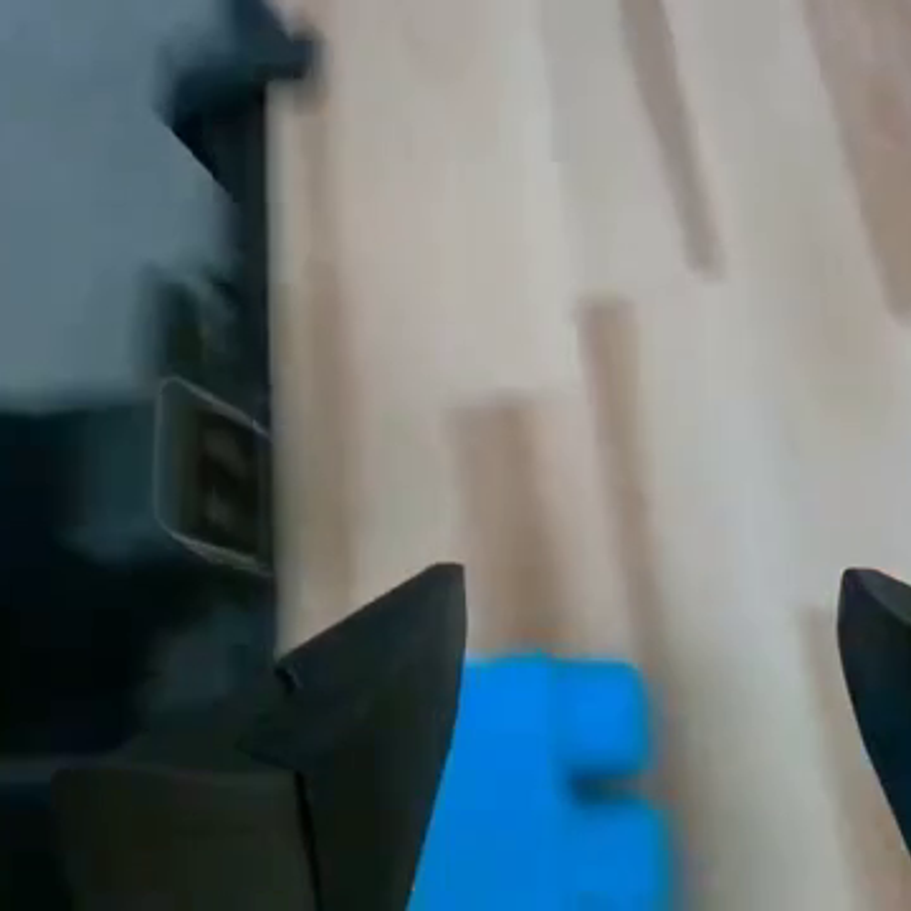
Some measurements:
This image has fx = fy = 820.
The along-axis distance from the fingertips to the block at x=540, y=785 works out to 5.0 cm.
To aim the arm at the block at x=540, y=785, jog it 1.9 cm to the left and 7.7 cm down.
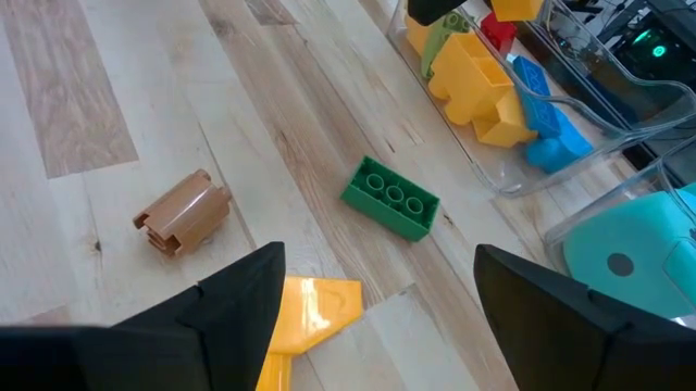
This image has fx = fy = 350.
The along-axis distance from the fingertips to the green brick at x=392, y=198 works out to 14.4 cm.
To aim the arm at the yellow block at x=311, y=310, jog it 2.9 cm to the left and 6.0 cm down.
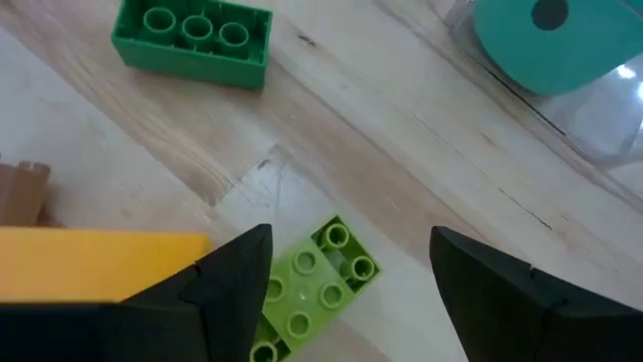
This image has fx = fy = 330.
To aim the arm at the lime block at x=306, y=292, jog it 1.6 cm to the left and 2.6 cm down.
